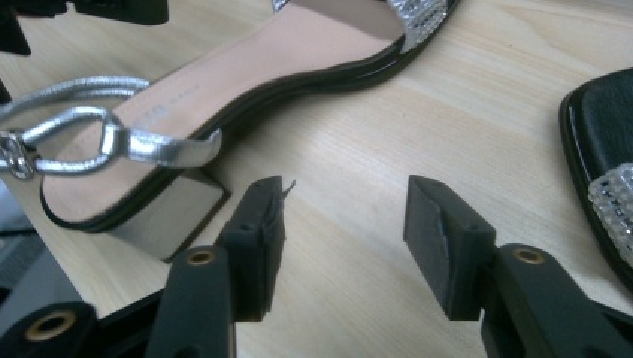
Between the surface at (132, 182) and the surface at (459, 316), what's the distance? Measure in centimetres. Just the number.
12.7
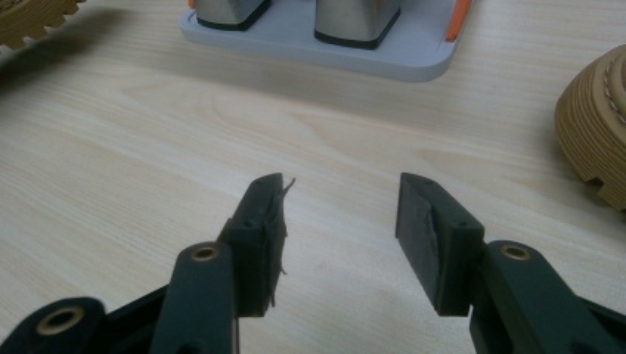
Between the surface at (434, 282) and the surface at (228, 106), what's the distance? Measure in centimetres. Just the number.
19.3
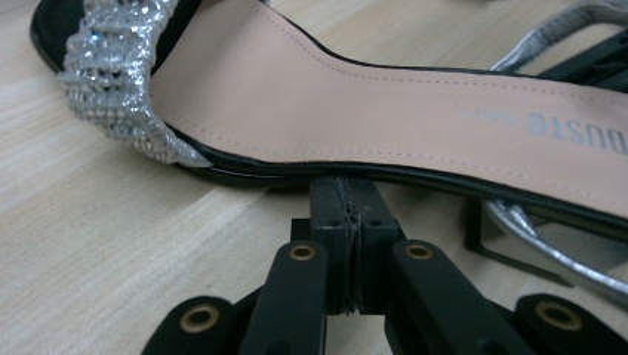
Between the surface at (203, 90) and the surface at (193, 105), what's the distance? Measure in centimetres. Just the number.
0.8
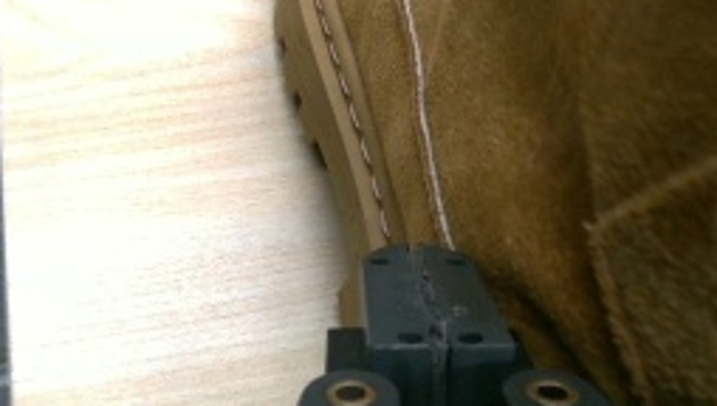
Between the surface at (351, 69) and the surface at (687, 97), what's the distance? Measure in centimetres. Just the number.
9.0
